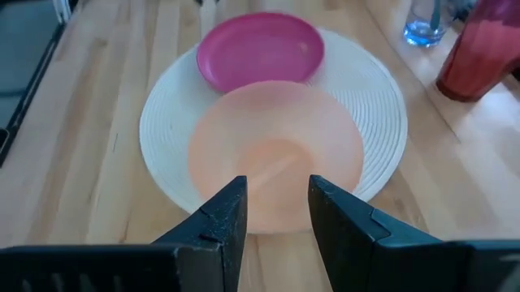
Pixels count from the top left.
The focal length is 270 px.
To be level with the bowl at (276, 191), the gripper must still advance 0.174 m.
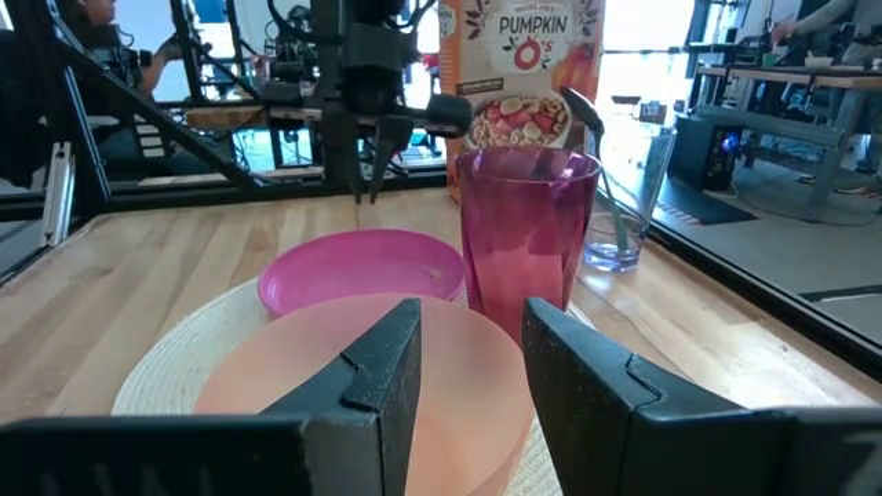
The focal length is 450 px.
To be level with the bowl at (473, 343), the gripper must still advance 0.144 m.
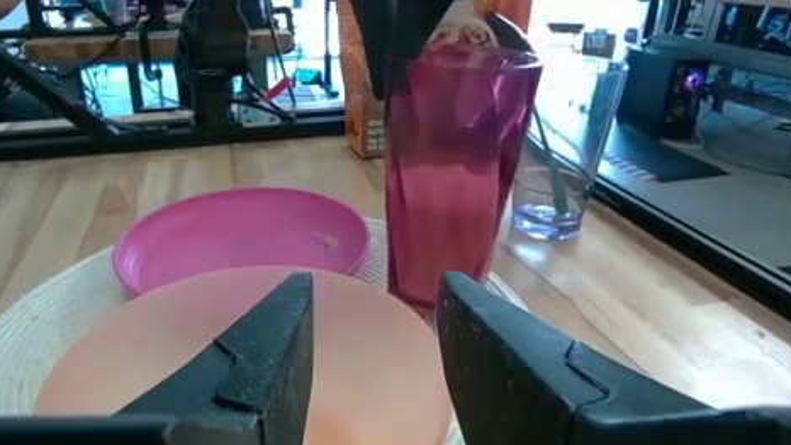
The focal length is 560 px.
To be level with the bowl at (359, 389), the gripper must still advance 0.140 m.
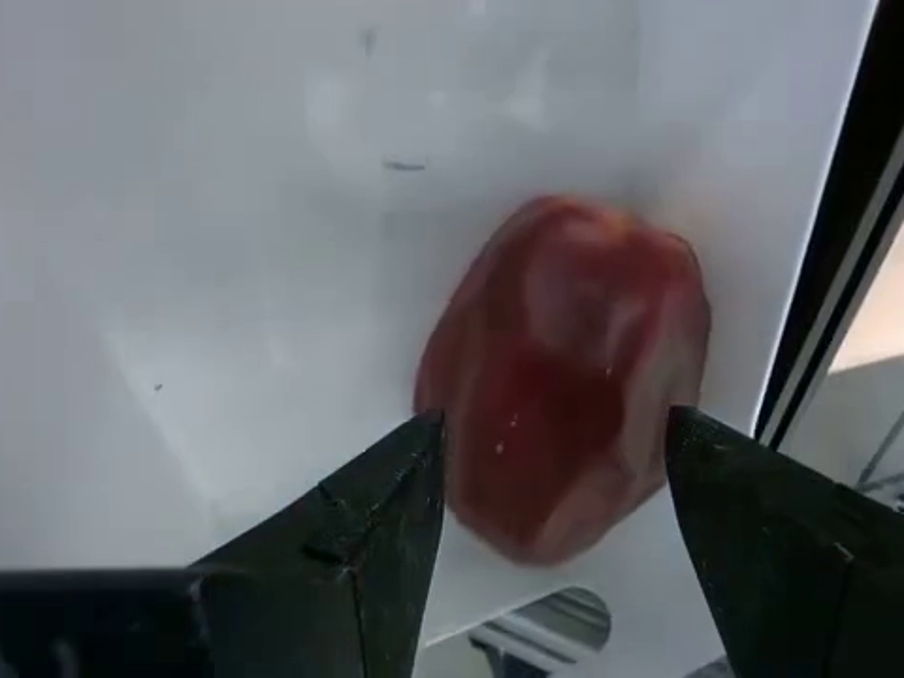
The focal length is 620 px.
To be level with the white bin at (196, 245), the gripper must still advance 0.032 m.
